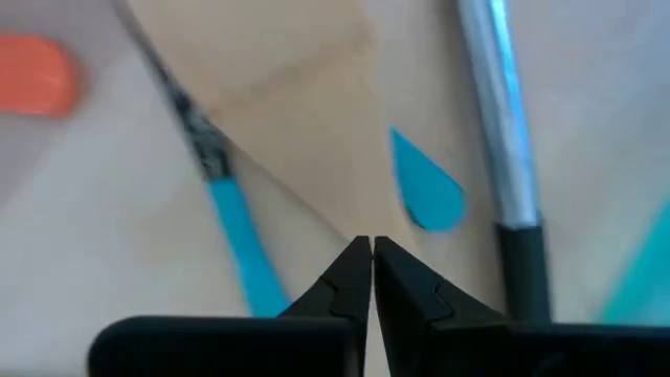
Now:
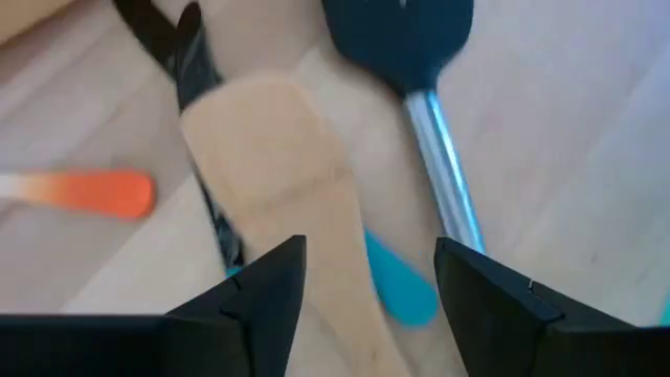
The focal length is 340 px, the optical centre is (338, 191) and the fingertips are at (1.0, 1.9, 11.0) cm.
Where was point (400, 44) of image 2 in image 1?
out of view
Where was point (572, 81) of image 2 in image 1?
out of view
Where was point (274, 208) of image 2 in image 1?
[264, 94]
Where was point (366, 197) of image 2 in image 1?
[385, 69]
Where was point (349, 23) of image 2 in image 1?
out of view
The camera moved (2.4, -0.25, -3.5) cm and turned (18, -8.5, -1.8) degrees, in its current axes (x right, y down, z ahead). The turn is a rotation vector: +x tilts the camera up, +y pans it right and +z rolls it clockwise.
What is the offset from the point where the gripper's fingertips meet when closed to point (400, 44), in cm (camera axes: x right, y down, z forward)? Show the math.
In image 1: out of view, so can't triangulate
Depth ≈ 16.0 cm
Right of the camera = (x − centre x) × depth ÷ focal length = (400 − 338) × 16.0 ÷ 340 = 2.9 cm
Down from the camera = (y − centre y) × depth ÷ focal length = (44 − 191) × 16.0 ÷ 340 = -6.9 cm
From the fingertips = (right, down, depth) − fingertips = (2.9, -6.9, 16.0) − (1.0, 1.9, 11.0) = (1.9, -8.8, 5.0) cm
Between the fingers? no
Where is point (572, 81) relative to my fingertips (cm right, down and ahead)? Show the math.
In image 1: out of view, so can't triangulate
Depth ≈ 17.6 cm
Right of the camera ≈ 12.3 cm
Down from the camera ≈ -5.8 cm
From the fingertips = (right, down, depth) − fingertips = (12.3, -5.8, 17.6) − (1.0, 1.9, 11.0) = (11.3, -7.7, 6.6) cm
Between the fingers? no
